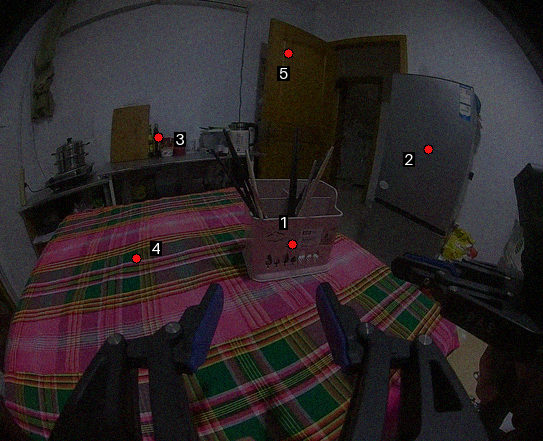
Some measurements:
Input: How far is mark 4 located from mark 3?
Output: 140 cm
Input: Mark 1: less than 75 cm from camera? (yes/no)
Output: yes
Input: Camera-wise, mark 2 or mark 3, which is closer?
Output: mark 2
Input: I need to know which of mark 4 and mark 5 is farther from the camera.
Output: mark 5
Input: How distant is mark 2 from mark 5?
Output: 133 cm
